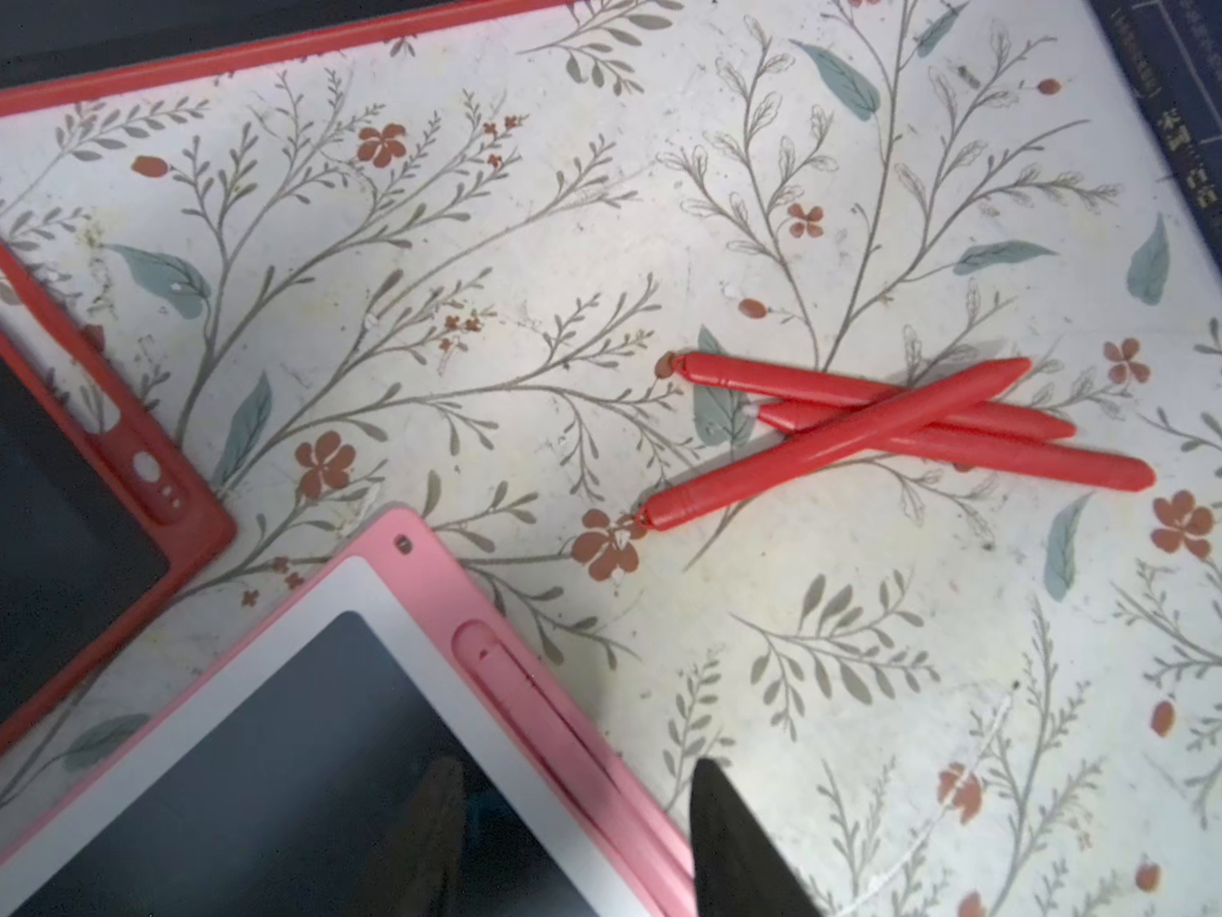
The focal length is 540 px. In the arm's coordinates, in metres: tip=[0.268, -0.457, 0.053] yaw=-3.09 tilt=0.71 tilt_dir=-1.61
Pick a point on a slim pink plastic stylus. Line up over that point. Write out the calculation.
Slim pink plastic stylus: pixel (544, 716)
Spot straight below the gripper: (560, 744)
Offset right in the picture ≈ -0.004 m
Offset up in the picture ≈ 0.006 m
Picture right, in the arm's axes = (cos(yaw), sin(yaw)) = (cos(-3.09), sin(-3.09)) = (-0.999, -0.052)
Picture up, in the arm's axes = (-sin(yaw), cos(yaw)) = (0.052, -0.999)
Move = offset right × picture right + offset up × picture up = -0.004 × (-0.999, -0.052) + 0.006 × (0.052, -0.999) = (0.004, -0.006) m
New position = tip + move = (0.268, -0.457) + (0.004, -0.006) = (0.272, -0.463) m
Length of the move = √(0.004² + (-0.006)²) = 0.007 m
Lined up before the move (within 0.02 m)? 0.007 < 0.02, so yes
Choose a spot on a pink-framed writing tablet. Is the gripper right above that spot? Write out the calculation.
Pink-framed writing tablet: pixel (381, 540)
Spot straight below the gripper: (560, 744)
Offset right in the picture ≈ -0.043 m
Offset up in the picture ≈ 0.044 m
Picture right, in the arm's axes = (cos(yaw), sin(yaw)) = (cos(-3.09), sin(-3.09)) = (-0.999, -0.052)
Picture up, in the arm's axes = (-sin(yaw), cos(yaw)) = (0.052, -0.999)
Move = offset right × picture right + offset up × picture up = -0.043 × (-0.999, -0.052) + 0.044 × (0.052, -0.999) = (0.045, -0.042) m
New position = tip + move = (0.268, -0.457) + (0.045, -0.042) = (0.313, -0.499) m
Length of the move = √(0.045² + (-0.042)²) = 0.062 m
Lined up (within 0.02 m)? 0.062 ≥ 0.02, so no
